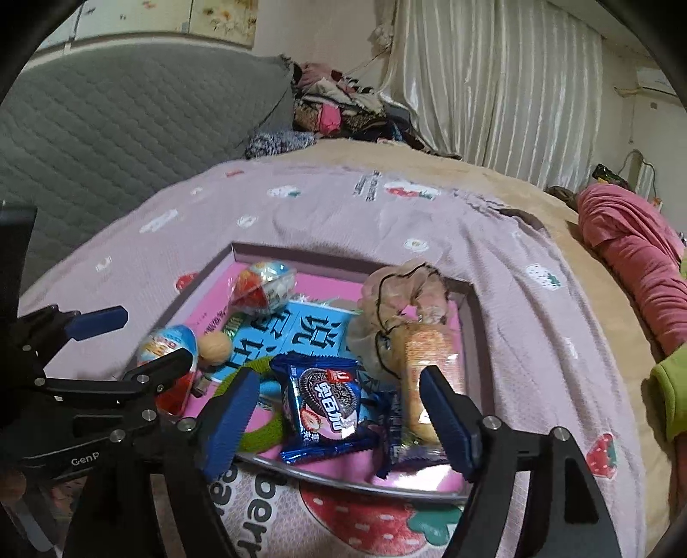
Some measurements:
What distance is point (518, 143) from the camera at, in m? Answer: 1.724 m.
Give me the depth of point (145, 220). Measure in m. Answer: 0.424 m.
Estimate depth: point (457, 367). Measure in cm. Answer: 16.2 cm.
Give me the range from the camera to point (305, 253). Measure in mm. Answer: 313 mm.
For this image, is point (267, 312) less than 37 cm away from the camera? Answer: Yes.
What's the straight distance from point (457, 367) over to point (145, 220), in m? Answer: 0.595 m.
